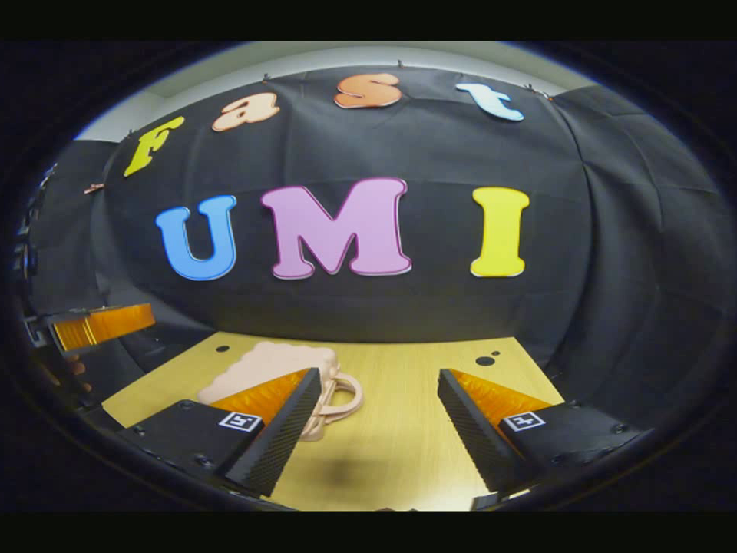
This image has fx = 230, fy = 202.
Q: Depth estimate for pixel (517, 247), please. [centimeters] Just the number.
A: 51
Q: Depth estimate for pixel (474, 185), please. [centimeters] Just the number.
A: 48
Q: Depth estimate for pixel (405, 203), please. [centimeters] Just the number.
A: 51
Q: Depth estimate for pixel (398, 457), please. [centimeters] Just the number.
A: 28
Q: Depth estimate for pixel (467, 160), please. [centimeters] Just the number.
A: 46
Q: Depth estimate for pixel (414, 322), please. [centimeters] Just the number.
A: 63
